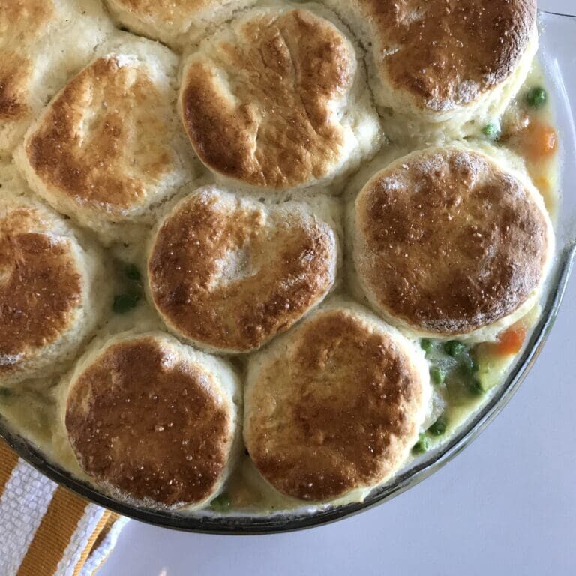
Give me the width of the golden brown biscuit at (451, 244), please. 3 inches
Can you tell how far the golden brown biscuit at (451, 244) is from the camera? 13 inches
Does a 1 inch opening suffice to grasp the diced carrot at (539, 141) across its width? yep
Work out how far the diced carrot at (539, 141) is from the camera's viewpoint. 14 inches
